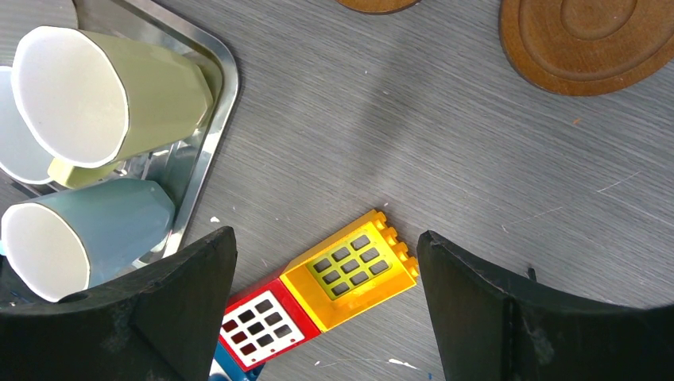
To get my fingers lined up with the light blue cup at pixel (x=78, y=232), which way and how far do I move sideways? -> Left 7.0 inches.
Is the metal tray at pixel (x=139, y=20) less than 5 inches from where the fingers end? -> Nope.
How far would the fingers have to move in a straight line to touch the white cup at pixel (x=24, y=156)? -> ~11.4 inches.
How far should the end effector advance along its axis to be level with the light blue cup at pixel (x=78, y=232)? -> ~2.1 inches.
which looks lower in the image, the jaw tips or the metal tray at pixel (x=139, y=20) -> The jaw tips.
